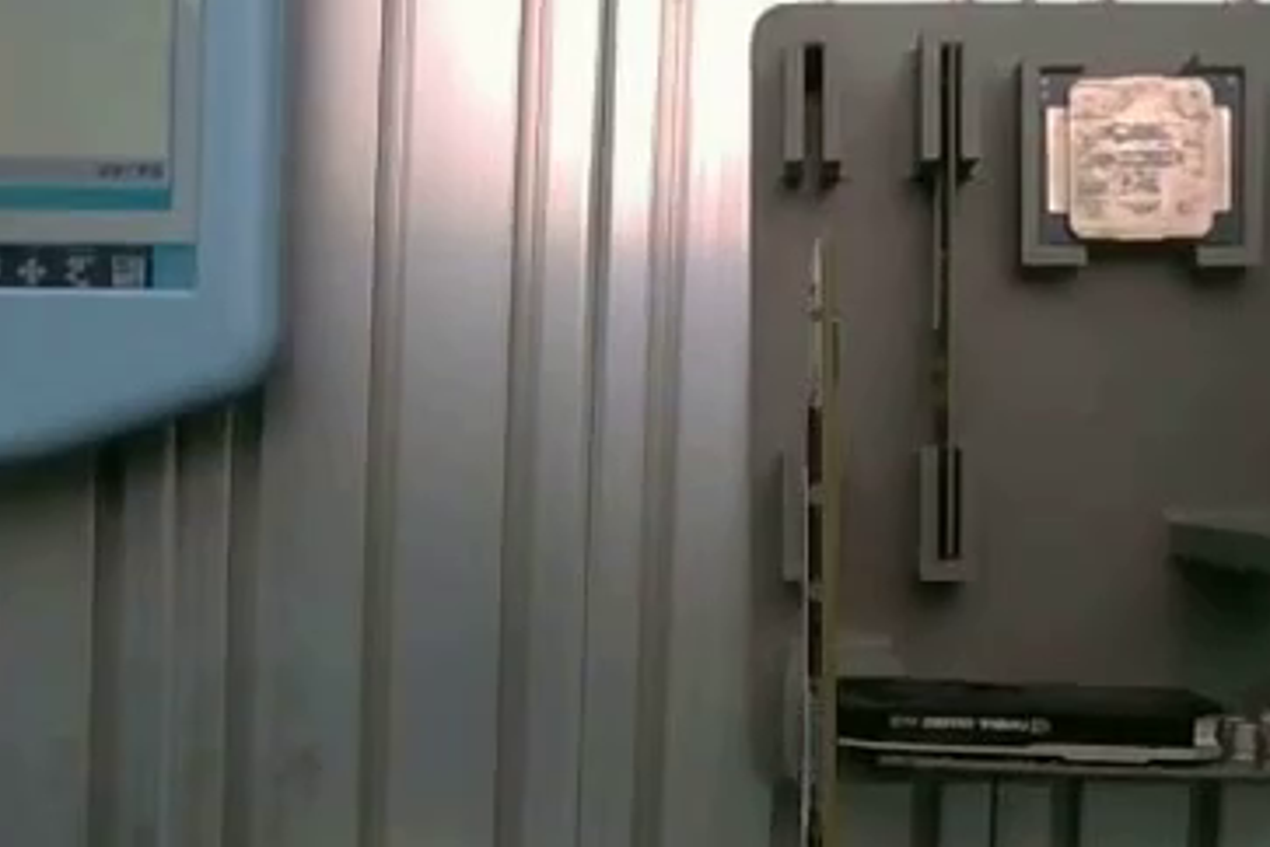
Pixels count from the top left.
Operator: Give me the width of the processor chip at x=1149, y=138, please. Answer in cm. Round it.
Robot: 4 cm
